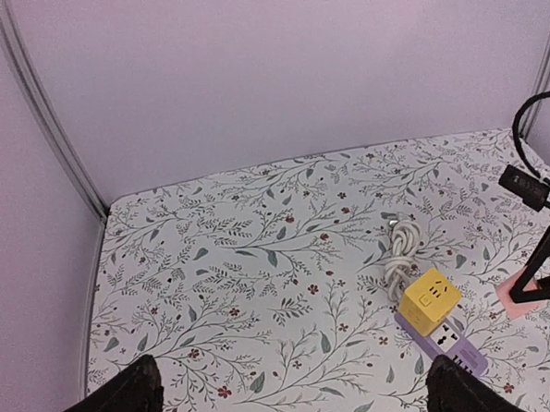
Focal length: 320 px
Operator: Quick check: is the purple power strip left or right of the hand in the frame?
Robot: Right
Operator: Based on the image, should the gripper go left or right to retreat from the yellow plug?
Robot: Left
